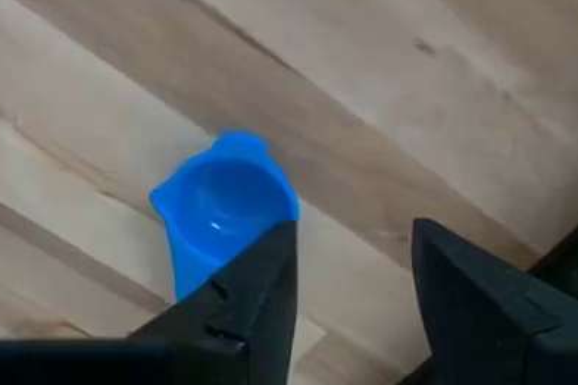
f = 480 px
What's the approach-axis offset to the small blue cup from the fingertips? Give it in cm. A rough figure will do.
8
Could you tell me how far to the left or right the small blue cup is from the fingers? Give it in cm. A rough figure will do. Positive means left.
5
